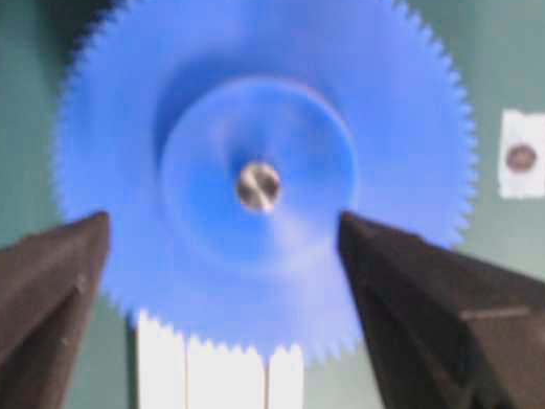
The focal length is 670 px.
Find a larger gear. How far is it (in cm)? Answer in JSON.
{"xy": [284, 67], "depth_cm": 19.1}
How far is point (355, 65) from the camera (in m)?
0.190
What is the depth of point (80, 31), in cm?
24.6
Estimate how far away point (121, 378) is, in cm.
27.8
